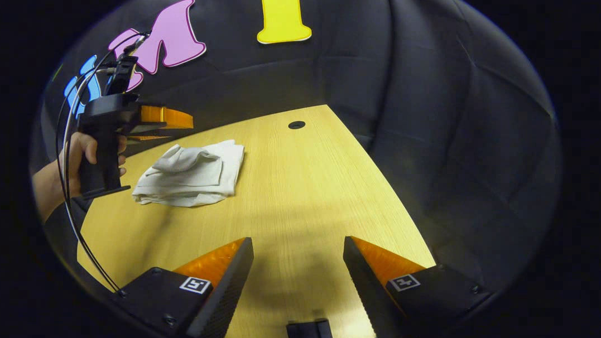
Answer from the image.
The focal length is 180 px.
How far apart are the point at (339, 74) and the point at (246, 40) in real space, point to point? roughly 13.4 inches
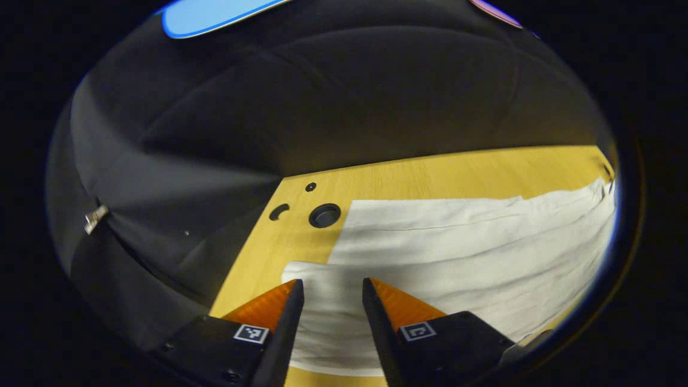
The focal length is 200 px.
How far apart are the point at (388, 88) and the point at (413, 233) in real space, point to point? roughly 8.3 inches
